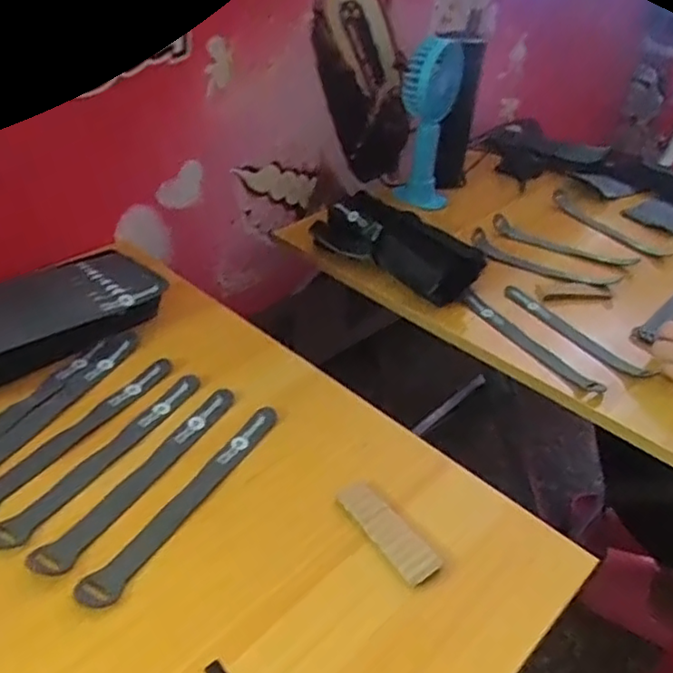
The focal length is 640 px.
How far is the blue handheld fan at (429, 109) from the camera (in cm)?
85.2
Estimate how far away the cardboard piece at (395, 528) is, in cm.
42.9
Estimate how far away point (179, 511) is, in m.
0.446
